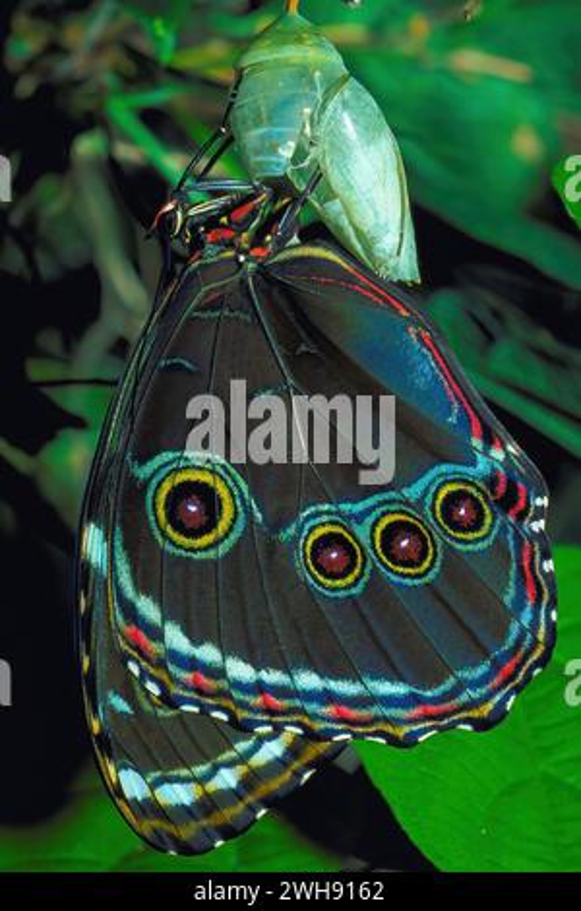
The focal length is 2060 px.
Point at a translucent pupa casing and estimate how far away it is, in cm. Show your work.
Position in the image: (328, 140)
Opposite edges: (258, 37), (413, 280)
Span in the image = sqrt((413 - 258)^2 + (280 - 37)^2) = 288 px
Physical span: about 3.2 cm
Distance = focal length * physical span / span in the image = 2060 * 3.2 / 288 = 22.9 cm
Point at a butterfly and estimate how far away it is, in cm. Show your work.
Position in the image: (295, 549)
Opposite edges: (214, 846), (353, 258)
Span in the image = sqrt((353 - 214)^2 + (846 - 258)^2) = 604 px
Physical span: about 7.2 cm
Distance = focal length * physical span / span in the image = 2060 * 7.2 / 604 = 24.6 cm
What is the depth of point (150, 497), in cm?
24.1
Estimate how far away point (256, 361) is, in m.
0.247
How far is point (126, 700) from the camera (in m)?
0.243
